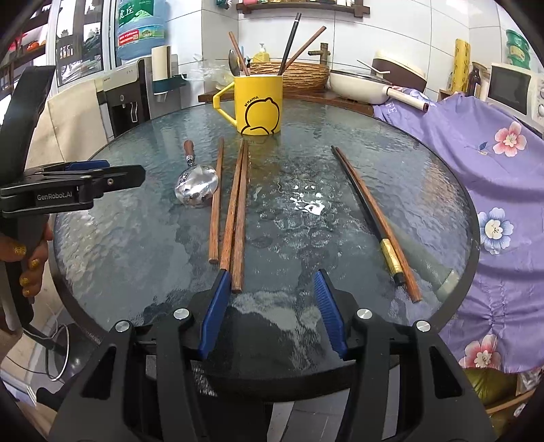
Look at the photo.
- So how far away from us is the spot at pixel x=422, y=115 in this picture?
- roughly 556 millimetres
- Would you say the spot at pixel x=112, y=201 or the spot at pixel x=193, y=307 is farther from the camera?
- the spot at pixel x=112, y=201
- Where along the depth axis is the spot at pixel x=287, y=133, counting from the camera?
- roughly 349 millimetres
